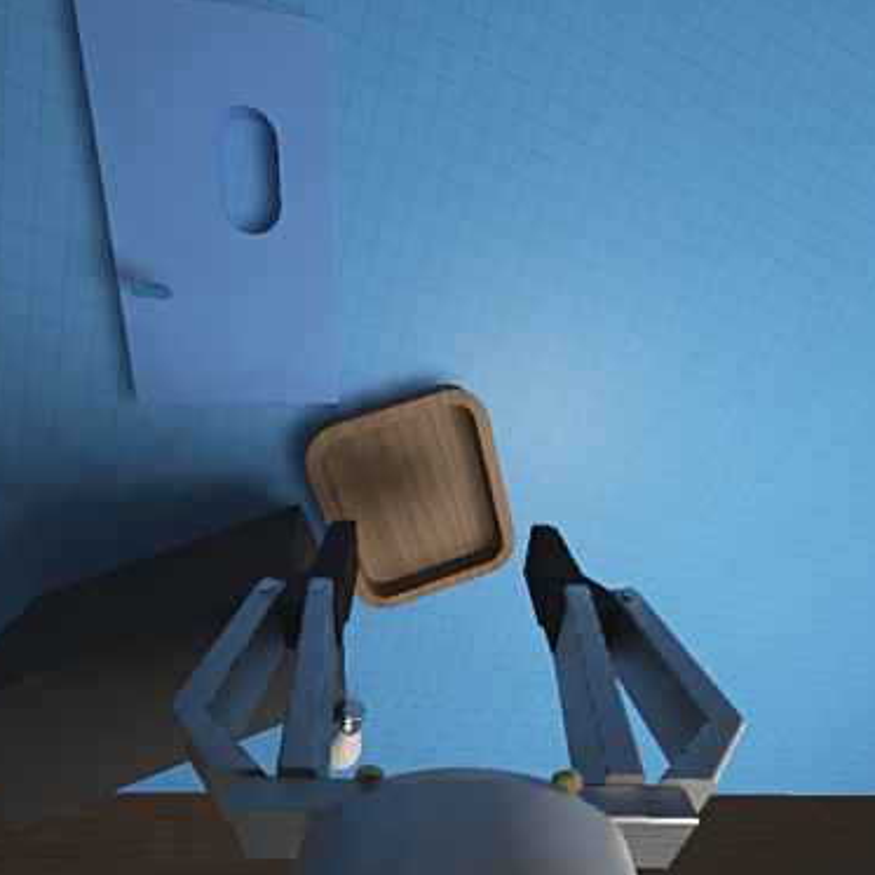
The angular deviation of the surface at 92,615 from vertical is 0 deg.
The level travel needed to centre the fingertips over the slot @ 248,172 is 14.3 centimeters.
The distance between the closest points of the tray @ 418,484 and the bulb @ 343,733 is 6.6 centimeters.
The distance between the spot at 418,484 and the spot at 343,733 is 14.1 centimeters.
